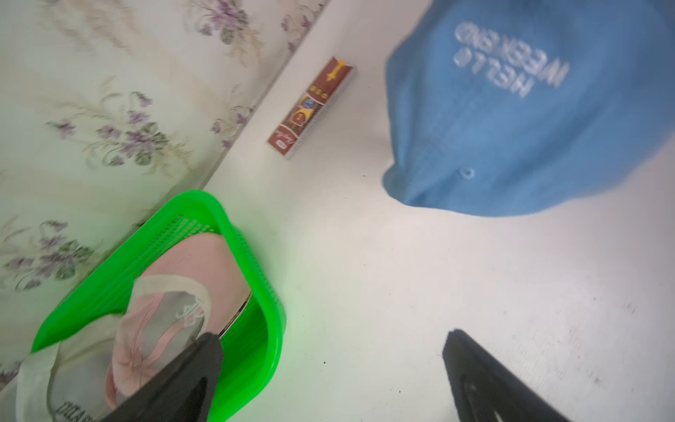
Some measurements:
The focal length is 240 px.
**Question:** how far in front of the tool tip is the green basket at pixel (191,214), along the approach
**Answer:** 25.6 cm

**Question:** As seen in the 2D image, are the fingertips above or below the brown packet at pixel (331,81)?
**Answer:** below

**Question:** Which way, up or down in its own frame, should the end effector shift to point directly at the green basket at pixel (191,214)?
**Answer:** down

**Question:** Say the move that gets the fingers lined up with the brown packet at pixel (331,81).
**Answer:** 0.2 cm to the left; 8.6 cm up

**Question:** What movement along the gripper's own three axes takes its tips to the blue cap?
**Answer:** 7.8 cm to the right; 8.4 cm up; 4.0 cm forward

